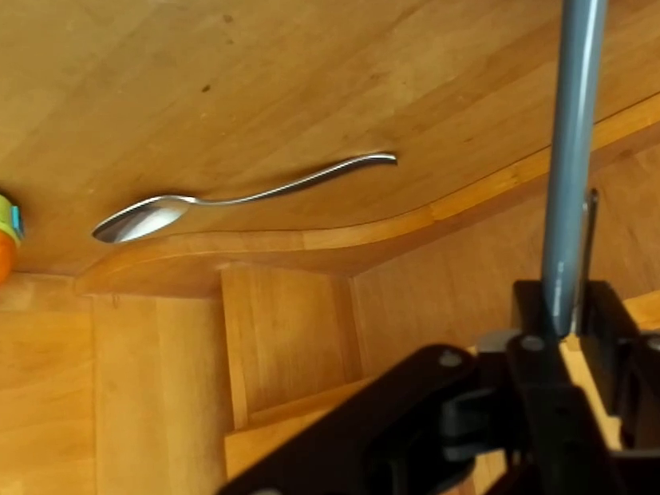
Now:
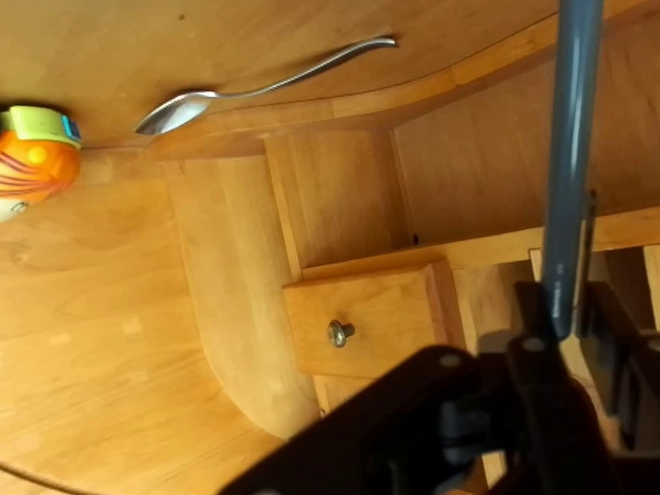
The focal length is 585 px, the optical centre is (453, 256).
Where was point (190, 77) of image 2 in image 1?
[173, 177]
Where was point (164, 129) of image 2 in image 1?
[123, 238]
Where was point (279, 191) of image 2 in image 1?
[232, 325]
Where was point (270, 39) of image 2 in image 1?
[278, 137]
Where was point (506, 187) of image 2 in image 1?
[480, 326]
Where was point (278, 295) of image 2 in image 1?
[203, 458]
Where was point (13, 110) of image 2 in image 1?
out of view
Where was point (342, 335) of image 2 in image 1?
hidden
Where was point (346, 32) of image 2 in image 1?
[353, 140]
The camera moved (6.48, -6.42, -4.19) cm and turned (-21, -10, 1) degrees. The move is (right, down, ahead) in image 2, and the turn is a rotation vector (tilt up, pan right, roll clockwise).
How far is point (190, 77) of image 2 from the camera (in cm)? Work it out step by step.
In image 1: (173, 177)
Lens distortion: small
Corrected for the turn = (173, 177) rotated by (21, 10, -1) degrees = (262, -45)
Parallax in y = -45 − 77 = -122 px
Pixels from centre = -45 − 256 = -301 px
Depth = (focal length × move down − pixels from centre × move ahead) / parallax = (585 × (-6.42) − (-301) × (-4.19)) / (-122) = (-3755.7 − 1261.19) / (-122) = -5016.89 / (-122) = 41.1 cm
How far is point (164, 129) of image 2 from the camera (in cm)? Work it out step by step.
In image 1: (123, 238)
Lens distortion: small
Corrected for the turn = (123, 238) rotated by (21, 10, -1) degrees = (226, 26)
Parallax in y = 26 − 129 = -103 px
Pixels from centre = 26 − 256 = -230 px
Depth = (focal length × move down − pixels from centre × move ahead) / parallax = (585 × (-6.42) − (-230) × (-4.19)) / (-103) = (-3755.7 − 963.7) / (-103) = -4719.4 / (-103) = 45.8 cm
